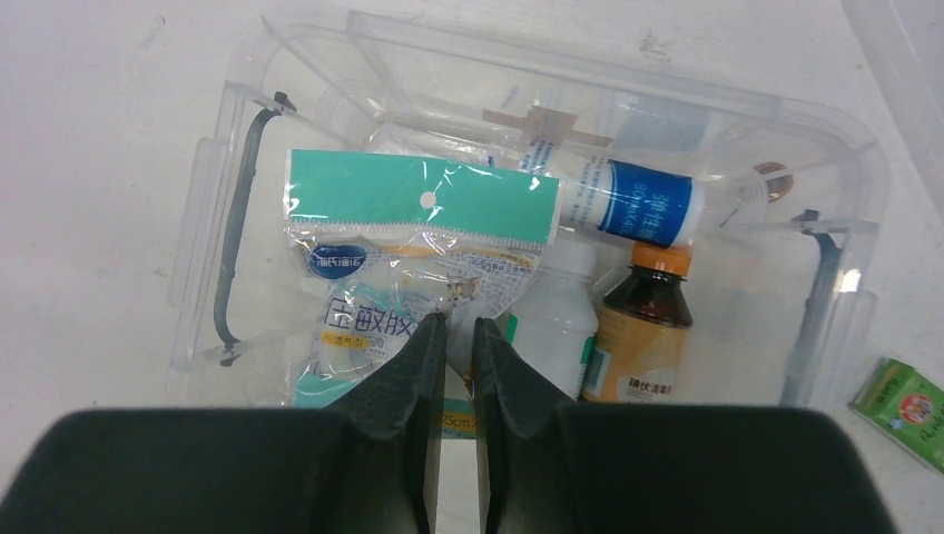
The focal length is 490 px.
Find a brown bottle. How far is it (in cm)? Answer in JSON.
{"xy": [643, 317], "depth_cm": 23.0}
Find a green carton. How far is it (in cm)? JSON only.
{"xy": [900, 403], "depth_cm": 24.4}
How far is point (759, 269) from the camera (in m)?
0.266
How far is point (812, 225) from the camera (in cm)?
17.2
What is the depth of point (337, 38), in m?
0.176
